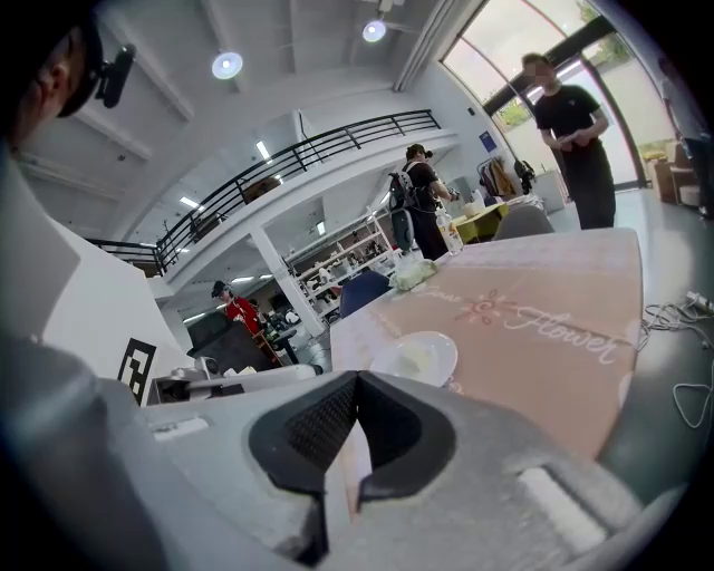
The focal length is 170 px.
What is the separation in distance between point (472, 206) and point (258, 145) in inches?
180.92

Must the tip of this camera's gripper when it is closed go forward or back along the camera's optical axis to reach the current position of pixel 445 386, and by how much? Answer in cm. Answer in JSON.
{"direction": "forward", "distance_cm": 7.6}

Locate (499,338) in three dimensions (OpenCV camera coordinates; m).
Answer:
(0.201, 0.076, 0.194)

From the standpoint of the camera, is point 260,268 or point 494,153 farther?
point 260,268

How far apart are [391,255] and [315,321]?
1.963 meters

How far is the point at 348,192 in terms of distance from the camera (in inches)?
143.17

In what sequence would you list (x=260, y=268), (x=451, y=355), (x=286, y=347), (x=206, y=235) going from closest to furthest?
(x=451, y=355) < (x=286, y=347) < (x=206, y=235) < (x=260, y=268)

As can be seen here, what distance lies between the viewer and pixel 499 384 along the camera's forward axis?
140mm

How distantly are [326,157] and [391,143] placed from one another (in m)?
1.422

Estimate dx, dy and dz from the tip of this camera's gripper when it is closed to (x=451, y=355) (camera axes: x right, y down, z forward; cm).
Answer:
(14.6, 5.2, 11.7)

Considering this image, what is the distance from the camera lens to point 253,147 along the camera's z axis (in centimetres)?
295.4

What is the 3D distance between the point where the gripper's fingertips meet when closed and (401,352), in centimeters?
21.8

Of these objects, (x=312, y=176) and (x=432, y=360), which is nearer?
(x=432, y=360)

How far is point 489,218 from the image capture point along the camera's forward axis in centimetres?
145.9

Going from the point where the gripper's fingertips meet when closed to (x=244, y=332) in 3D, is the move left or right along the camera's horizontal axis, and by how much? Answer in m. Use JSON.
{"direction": "left", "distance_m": 0.845}

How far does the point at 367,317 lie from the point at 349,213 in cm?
469.3

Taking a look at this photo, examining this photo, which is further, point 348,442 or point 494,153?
point 494,153

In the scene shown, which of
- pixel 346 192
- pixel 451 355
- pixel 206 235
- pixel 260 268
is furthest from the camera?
pixel 260 268

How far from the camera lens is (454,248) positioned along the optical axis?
2.041 ft

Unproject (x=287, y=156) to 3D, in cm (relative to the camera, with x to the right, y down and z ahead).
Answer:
(-152.0, -275.2, 293.4)

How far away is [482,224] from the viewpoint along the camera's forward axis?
4.765 ft

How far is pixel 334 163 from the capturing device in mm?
2812

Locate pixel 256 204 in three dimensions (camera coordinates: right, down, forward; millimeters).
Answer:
(-1885, -1488, 2657)

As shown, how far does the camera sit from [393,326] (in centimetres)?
40.8

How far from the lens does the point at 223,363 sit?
0.884 meters

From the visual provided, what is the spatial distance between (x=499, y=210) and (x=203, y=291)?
6191 mm

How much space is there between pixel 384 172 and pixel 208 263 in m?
4.272
